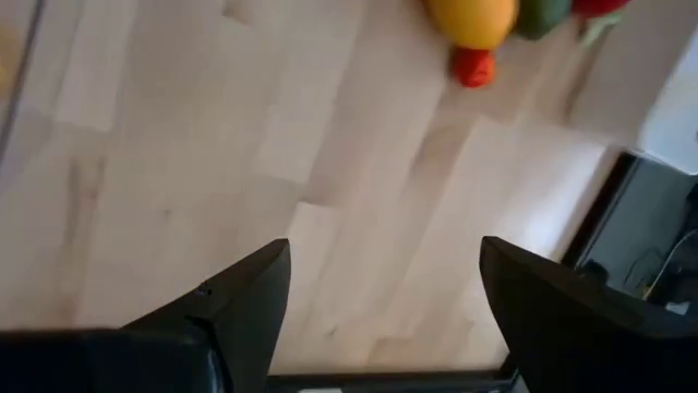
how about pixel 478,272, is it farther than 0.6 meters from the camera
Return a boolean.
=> false
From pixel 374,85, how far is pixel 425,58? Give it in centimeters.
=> 5.2 centimeters
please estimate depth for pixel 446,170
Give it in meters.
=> 0.351 meters
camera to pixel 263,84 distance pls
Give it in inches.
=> 10.2 inches
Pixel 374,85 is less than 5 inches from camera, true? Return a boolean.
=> false
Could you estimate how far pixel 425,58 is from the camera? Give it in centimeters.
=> 30.0 centimeters
